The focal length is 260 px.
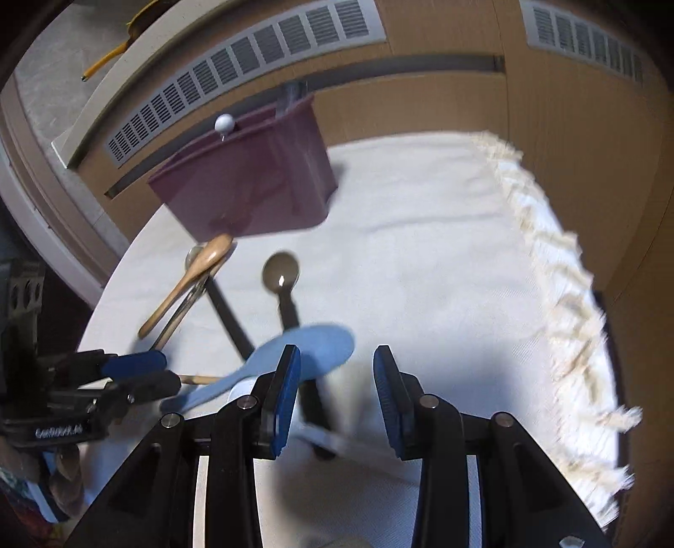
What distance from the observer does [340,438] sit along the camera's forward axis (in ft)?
0.38

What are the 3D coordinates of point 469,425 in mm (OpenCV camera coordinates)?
(44, 46, 68)

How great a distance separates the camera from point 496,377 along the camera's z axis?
10.7 centimetres

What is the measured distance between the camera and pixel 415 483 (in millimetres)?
90

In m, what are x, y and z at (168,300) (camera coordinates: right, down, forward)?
(-0.166, 0.015, 0.220)

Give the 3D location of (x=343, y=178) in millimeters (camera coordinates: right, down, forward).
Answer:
(9, -117, 267)

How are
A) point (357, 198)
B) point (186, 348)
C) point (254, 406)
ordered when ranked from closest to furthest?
1. point (254, 406)
2. point (186, 348)
3. point (357, 198)

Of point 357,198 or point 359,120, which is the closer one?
point 357,198

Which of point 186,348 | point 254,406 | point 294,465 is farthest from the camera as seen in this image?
point 186,348

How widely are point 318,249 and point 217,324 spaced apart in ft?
0.33

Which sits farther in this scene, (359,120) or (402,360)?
(359,120)

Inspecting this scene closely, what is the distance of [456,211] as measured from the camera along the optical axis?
18.2cm

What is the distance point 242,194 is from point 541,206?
256mm

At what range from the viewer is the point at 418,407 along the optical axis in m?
0.07

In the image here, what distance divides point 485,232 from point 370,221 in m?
0.09

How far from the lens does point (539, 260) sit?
130 mm

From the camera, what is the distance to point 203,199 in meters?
0.22

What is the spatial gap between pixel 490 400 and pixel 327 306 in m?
0.11

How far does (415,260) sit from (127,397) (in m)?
0.20

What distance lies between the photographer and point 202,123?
32.2 centimetres

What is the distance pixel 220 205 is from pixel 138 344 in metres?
0.17

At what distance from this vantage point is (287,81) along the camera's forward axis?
26.4cm
